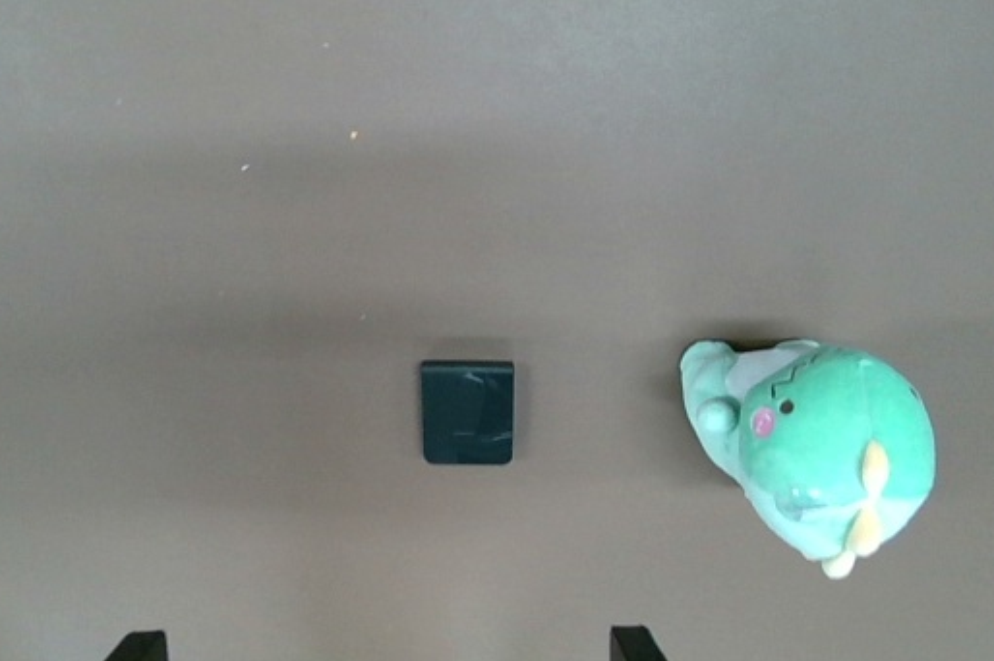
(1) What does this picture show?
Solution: A soft plush toy and a small dark, square object with rounded corners sit on a plain greyish-brown surface, with the tips of a gripper at the bottom edge.
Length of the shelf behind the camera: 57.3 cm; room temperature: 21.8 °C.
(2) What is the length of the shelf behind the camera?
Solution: The shelf behind the camera is 57.3 cm long.
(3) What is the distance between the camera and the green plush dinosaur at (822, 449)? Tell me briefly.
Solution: Close to 40.1 cm.
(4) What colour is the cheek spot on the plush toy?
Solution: The cheek spot is pink.
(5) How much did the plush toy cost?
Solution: I can't tell the toy's price from the photo.
